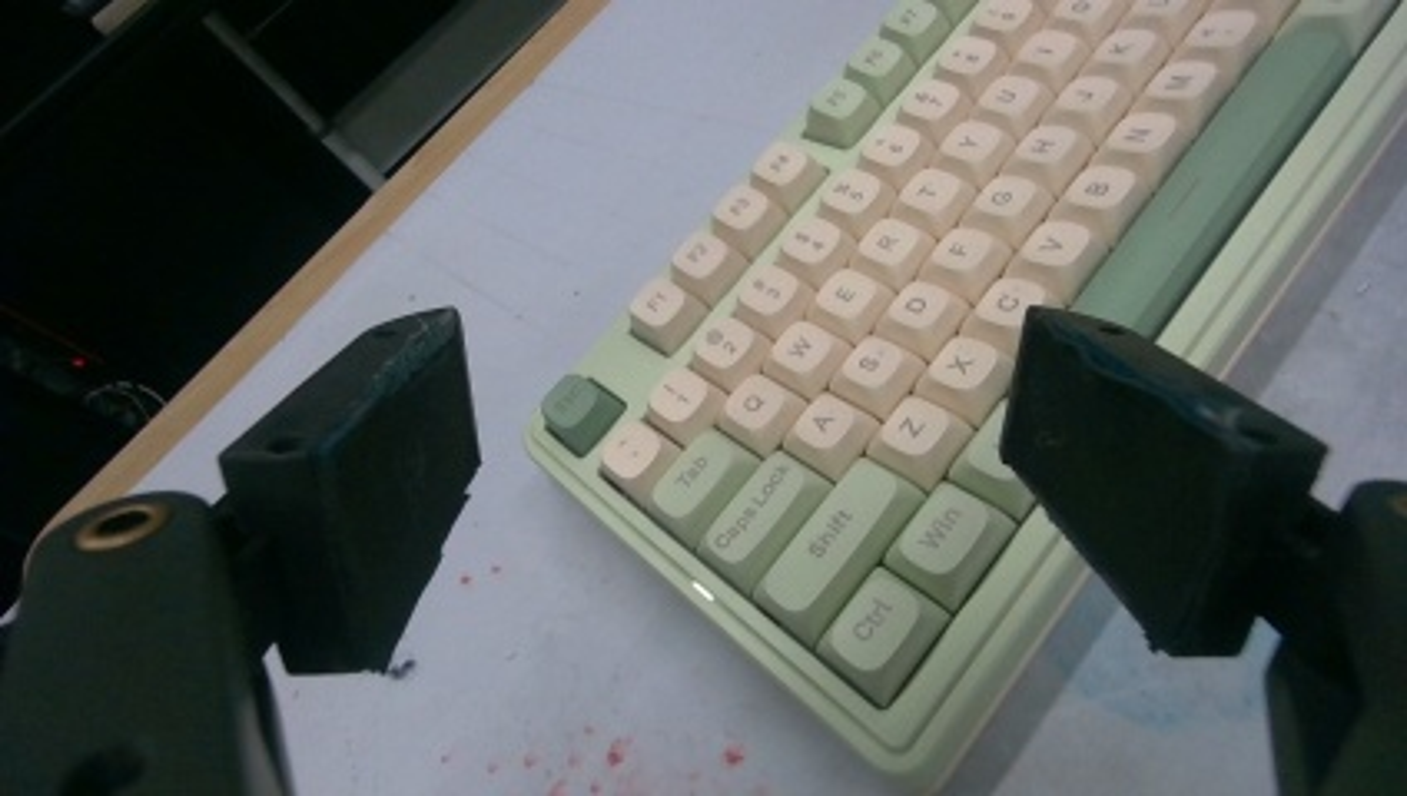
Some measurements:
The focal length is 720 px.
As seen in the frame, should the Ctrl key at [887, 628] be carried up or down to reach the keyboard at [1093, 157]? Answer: up
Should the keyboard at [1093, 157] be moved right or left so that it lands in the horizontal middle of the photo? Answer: left
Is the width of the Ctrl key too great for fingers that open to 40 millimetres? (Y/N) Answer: N
